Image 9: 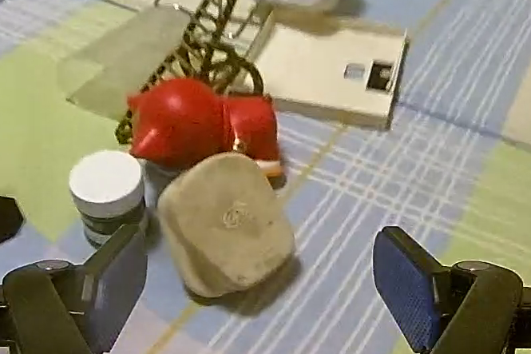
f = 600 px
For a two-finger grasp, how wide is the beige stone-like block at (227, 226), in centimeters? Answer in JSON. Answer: {"answer_cm": 4.7}
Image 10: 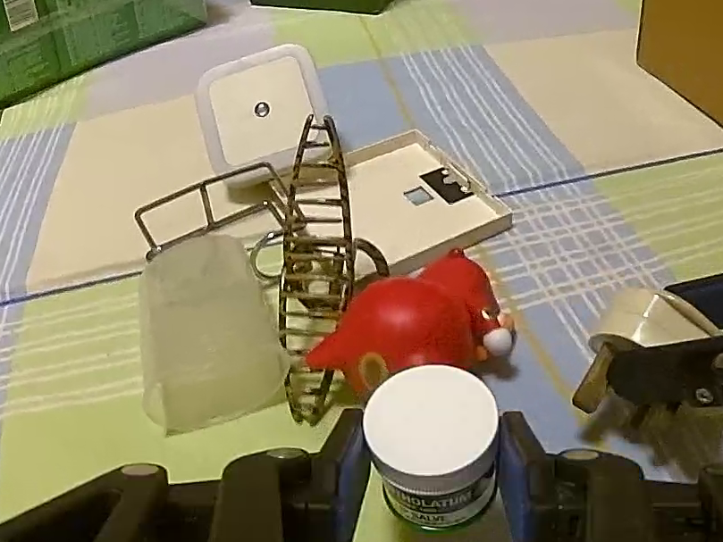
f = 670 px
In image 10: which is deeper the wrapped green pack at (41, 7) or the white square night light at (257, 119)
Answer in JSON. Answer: {"answer": "wrapped green pack"}
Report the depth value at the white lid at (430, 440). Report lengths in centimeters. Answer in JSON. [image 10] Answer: {"answer_cm": 13.8}
